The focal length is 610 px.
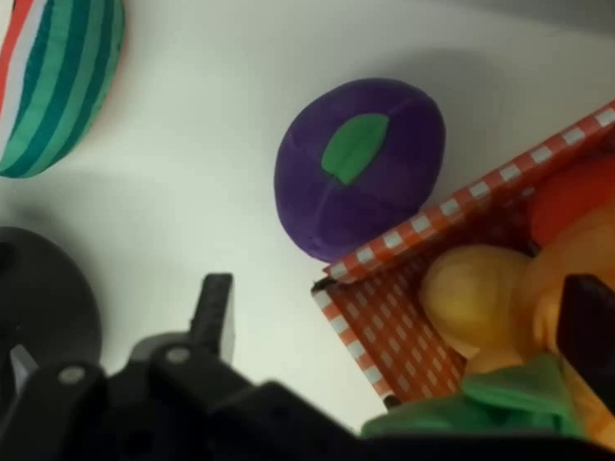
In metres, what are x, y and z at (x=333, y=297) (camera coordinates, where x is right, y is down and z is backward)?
(0.009, 0.023, -0.215)

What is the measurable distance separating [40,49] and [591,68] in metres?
0.246

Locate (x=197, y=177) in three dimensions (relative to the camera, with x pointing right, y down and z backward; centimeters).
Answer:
(-5.7, -2.8, -31.2)

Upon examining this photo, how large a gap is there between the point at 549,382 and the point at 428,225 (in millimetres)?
58

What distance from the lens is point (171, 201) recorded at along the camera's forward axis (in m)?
0.317

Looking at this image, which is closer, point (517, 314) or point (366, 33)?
point (517, 314)

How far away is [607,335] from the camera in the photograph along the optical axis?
0.140 metres

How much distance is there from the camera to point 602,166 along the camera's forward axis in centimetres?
24.1

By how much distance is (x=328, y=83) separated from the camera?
0.293 metres

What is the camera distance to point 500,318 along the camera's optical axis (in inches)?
9.28

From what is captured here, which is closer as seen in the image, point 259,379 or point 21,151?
point 21,151

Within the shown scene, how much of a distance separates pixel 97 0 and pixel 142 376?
0.219 m

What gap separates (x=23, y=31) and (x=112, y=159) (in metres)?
0.078

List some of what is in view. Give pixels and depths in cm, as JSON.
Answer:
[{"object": "purple plush", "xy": [357, 166], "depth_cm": 23.7}]

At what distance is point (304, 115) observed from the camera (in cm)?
25.1

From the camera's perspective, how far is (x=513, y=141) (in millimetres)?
285

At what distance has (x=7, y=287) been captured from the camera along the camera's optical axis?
271mm

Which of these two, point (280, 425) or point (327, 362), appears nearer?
point (280, 425)
